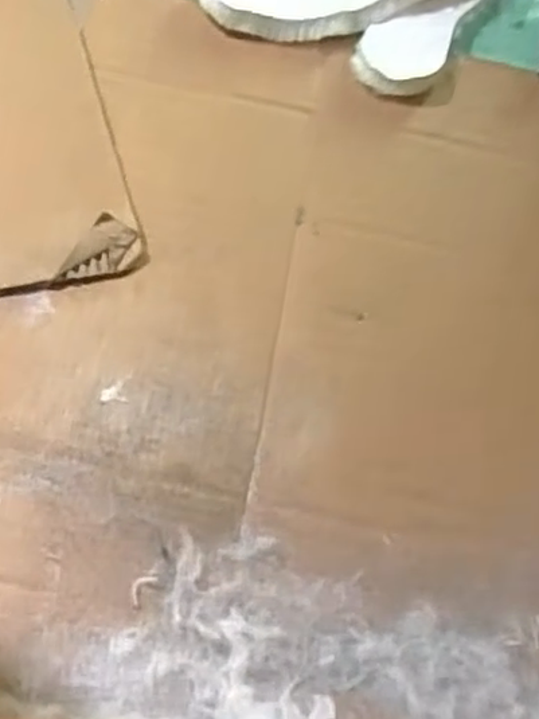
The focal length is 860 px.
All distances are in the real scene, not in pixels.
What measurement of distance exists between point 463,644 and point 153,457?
19.1 centimetres

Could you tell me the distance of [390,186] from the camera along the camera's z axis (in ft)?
2.008

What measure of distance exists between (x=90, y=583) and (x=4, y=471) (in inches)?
3.17

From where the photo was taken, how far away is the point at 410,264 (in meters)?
0.573

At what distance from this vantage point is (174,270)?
56.1 centimetres

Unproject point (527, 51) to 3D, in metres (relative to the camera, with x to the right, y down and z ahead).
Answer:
(0.218, -0.260, 0.758)

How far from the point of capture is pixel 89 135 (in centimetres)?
59.2

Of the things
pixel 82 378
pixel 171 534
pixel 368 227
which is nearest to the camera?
pixel 171 534

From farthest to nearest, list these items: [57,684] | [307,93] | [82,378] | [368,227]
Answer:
1. [307,93]
2. [368,227]
3. [82,378]
4. [57,684]

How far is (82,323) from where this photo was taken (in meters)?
0.517

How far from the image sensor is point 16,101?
63.7cm

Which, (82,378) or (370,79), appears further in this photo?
(370,79)

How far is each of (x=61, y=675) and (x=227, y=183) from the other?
35.3cm

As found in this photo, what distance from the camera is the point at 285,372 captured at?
520 mm

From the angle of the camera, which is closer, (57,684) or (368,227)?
(57,684)

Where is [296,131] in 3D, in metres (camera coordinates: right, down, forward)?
(0.019, -0.166, 0.638)

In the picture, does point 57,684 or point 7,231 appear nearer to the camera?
point 57,684

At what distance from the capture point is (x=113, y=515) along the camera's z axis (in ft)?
1.484

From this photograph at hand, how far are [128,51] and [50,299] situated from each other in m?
0.237

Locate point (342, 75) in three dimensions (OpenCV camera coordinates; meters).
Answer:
(0.054, -0.215, 0.669)

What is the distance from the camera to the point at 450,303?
1.843ft

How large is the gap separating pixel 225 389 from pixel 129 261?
0.106 m

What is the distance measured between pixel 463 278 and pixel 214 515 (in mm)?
234
